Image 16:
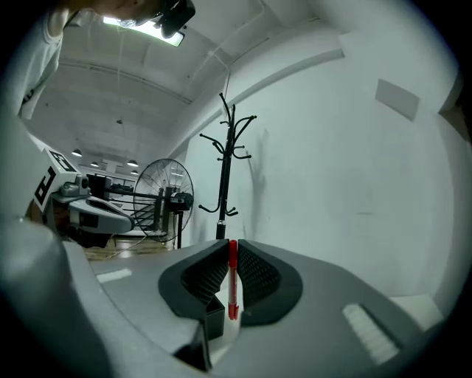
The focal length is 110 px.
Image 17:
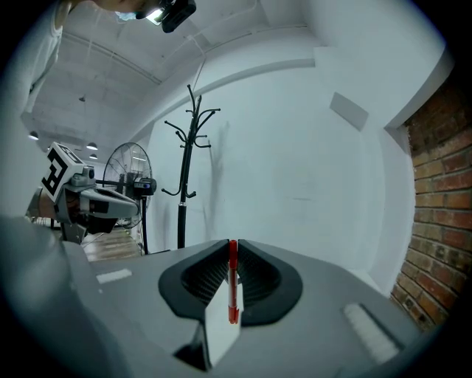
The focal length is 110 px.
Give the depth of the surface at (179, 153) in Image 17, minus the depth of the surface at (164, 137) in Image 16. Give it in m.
-2.72 m
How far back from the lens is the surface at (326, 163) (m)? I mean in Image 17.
Roughly 0.48 m
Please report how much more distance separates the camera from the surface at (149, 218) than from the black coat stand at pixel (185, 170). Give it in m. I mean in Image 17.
Roughly 0.59 m
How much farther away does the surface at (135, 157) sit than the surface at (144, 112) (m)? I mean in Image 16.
Roughly 1.72 m
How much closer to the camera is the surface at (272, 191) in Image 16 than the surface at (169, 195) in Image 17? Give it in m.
0.41 m
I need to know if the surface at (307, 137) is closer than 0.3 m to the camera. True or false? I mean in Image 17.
False
